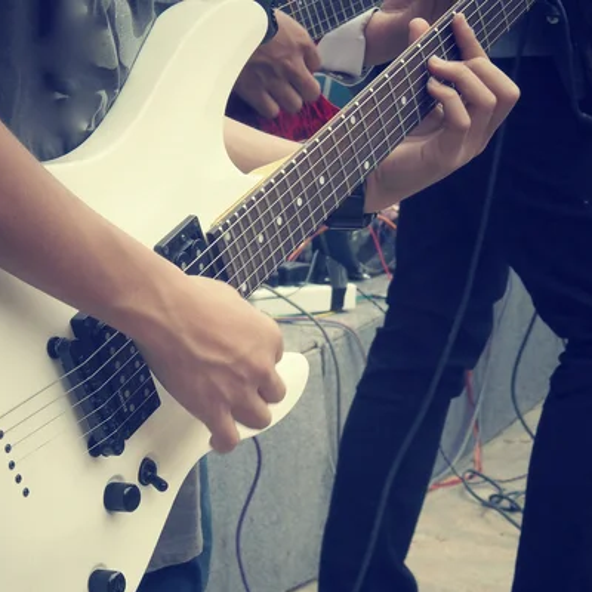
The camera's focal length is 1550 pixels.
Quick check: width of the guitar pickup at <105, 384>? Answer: roughly 5.3 cm
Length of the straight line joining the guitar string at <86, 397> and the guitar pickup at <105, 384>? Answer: About 1.6 cm.
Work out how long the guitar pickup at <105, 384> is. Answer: My estimate is 9.3 cm.
